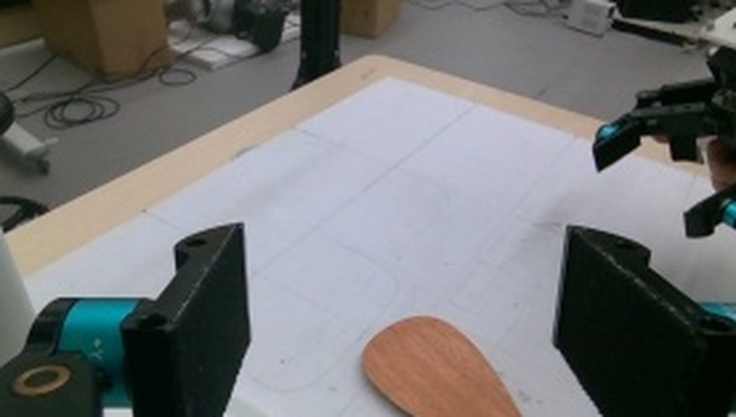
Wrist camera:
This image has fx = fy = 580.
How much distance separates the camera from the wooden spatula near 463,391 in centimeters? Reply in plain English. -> Maybe 35 centimeters.
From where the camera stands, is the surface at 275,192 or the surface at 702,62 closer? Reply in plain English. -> The surface at 275,192, it seems.
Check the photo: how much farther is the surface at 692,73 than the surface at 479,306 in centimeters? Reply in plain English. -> I'd say 227 centimeters.
